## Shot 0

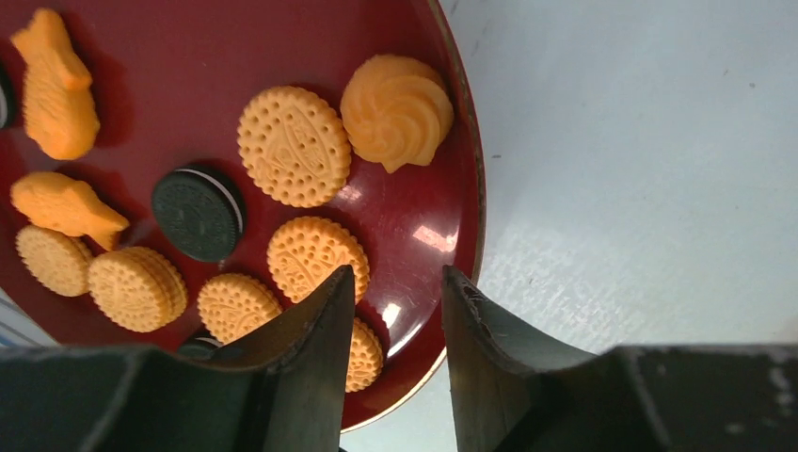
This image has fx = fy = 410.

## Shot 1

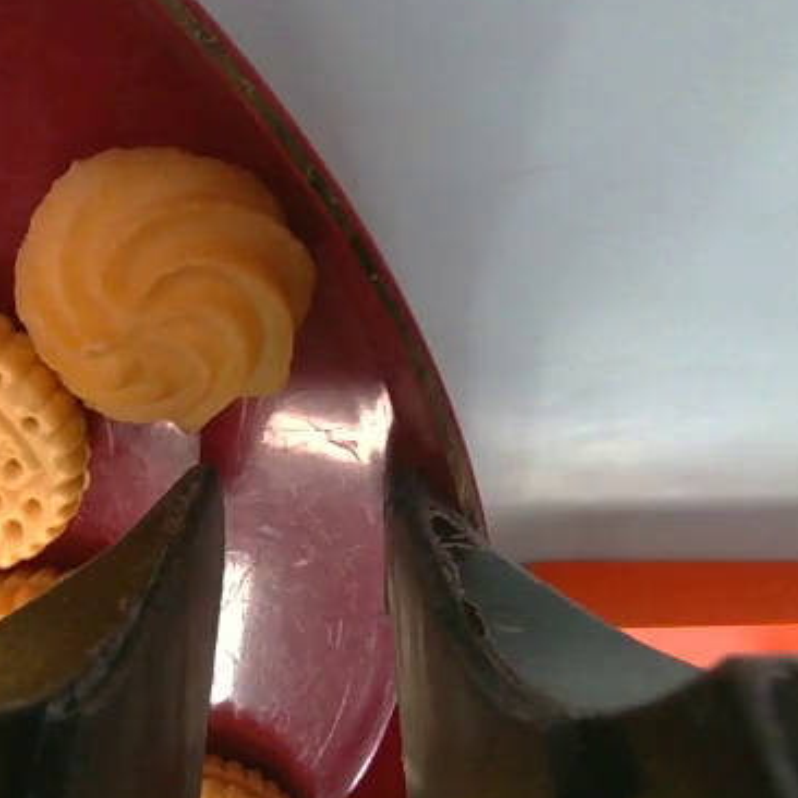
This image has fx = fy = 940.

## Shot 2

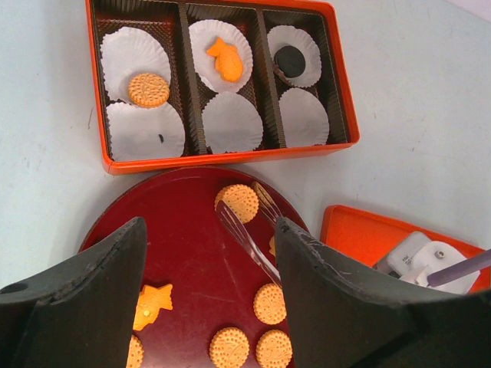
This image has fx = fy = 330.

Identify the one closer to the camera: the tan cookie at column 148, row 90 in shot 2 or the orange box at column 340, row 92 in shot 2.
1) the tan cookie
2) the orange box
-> 1
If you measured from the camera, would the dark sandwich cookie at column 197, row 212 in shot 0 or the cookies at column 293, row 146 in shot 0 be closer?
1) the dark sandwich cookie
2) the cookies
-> 2
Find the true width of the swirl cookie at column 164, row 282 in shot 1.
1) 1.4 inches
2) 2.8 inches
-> 1
